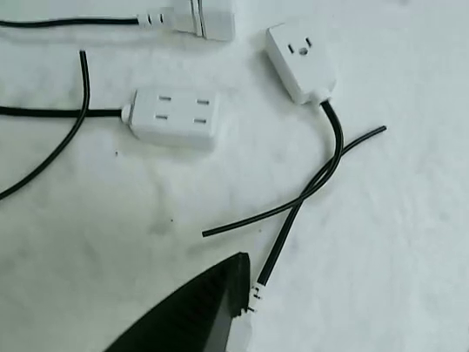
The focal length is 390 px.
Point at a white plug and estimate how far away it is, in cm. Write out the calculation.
Pixel: (208, 19)
Edge pixels: (138, 20), (234, 20)
Size in the image = 234 - 138 = 96 px
Actual size: about 5.8 cm
Distance = focal length * actual size / size in the image = 390 * 5.8 / 96 = 23.6 cm
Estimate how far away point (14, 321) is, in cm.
21.0
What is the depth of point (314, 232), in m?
0.23
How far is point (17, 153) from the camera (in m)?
0.23
